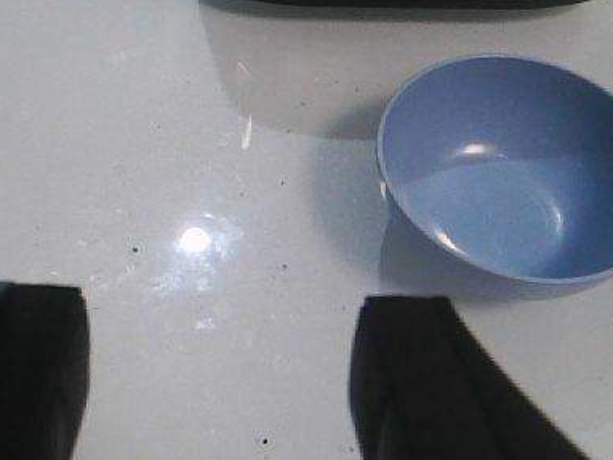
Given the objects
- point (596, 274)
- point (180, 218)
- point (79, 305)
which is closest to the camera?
point (79, 305)

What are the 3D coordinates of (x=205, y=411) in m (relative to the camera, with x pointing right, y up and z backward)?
(-0.046, -0.082, -0.364)

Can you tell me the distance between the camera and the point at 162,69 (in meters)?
0.473

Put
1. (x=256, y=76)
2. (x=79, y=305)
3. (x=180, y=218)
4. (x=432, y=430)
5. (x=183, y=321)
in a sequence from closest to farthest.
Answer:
1. (x=432, y=430)
2. (x=79, y=305)
3. (x=183, y=321)
4. (x=180, y=218)
5. (x=256, y=76)

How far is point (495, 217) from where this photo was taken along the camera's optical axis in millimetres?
430

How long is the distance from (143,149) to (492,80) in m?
0.194

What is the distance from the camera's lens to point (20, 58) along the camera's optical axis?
47.0 cm

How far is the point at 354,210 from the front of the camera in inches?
16.87

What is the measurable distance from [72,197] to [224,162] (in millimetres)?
86

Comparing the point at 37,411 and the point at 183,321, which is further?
the point at 183,321

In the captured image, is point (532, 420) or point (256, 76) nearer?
point (532, 420)

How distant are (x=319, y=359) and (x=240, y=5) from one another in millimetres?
249

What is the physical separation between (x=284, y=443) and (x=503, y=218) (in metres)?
0.167

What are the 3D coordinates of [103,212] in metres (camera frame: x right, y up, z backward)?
(-0.109, 0.009, -0.414)

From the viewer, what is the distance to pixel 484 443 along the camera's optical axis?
87 millimetres

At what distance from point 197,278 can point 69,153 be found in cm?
11.0

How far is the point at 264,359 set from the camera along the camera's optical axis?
0.379m

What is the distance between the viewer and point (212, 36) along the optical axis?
492 mm

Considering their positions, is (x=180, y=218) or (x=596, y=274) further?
(x=180, y=218)

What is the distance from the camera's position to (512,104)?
0.433 m

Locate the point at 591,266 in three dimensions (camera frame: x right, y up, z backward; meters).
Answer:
(0.131, -0.016, -0.385)

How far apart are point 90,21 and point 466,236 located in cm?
27.0

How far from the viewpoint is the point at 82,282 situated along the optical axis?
0.392 meters
